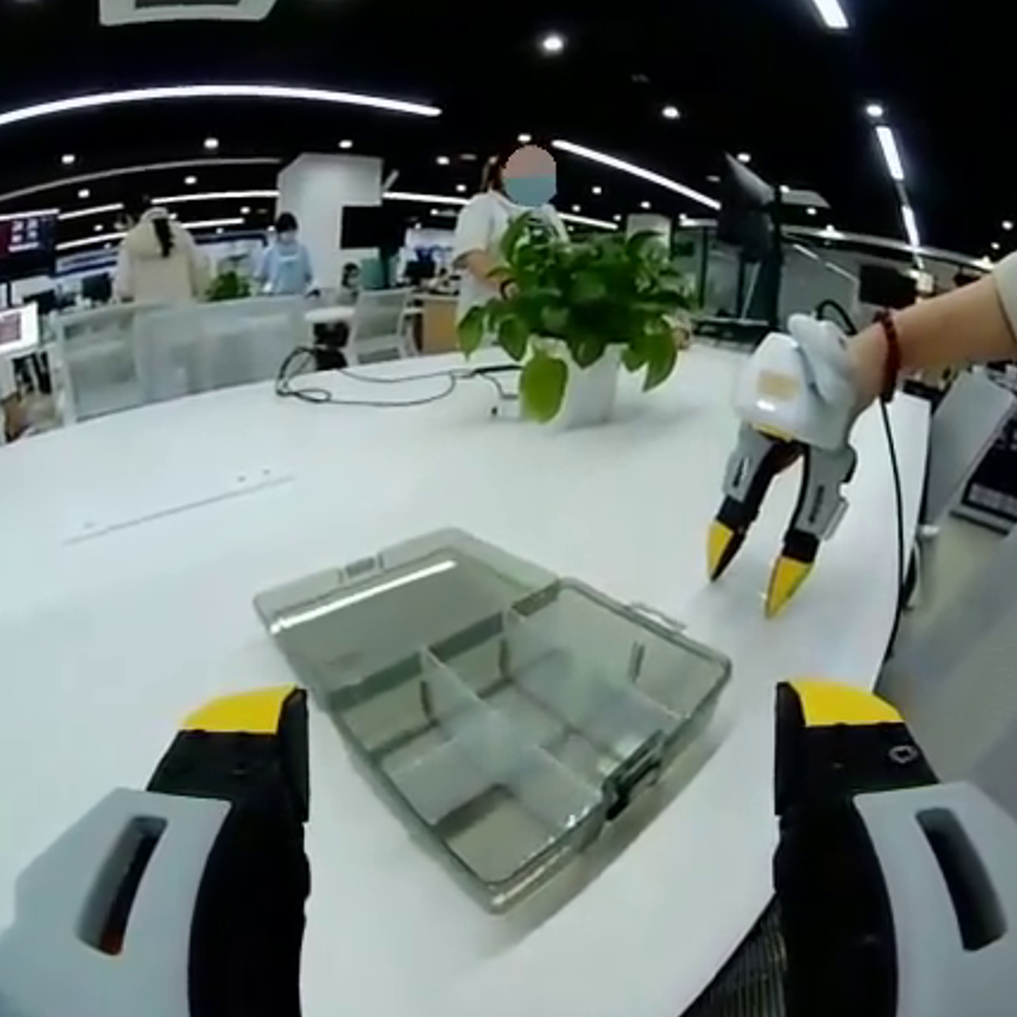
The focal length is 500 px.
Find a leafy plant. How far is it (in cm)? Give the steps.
Pixel: (576, 300)
Endpoints: (473, 309), (676, 336)
Span in pixels = √((676 - 473)² + (336 - 309)²) = 205 px
Actual span ≈ 29.6 cm
Depth = focal length · actual span / span in pixels = 500 · 29.6 / 205 = 72.2 cm
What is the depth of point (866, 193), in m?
3.993
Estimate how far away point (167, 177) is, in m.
3.912
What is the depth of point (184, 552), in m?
0.359
